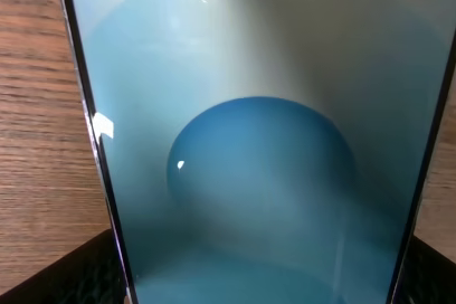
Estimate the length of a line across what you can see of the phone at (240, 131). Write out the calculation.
Actual size ≈ 6.6 cm
Endpoints: (89, 131), (437, 131)
Apparent size = 437 - 89 = 348 px
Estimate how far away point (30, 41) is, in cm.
8.1
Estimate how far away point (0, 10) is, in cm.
7.7
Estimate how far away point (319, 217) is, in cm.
7.5
